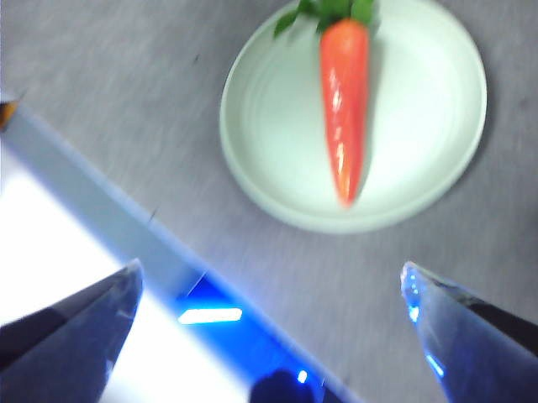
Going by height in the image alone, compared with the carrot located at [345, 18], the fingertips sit lower.
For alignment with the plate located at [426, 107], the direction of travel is right.
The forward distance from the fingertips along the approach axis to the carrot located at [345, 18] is 210 mm.
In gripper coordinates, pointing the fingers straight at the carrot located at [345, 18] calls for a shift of 54 mm to the right and 97 mm up.
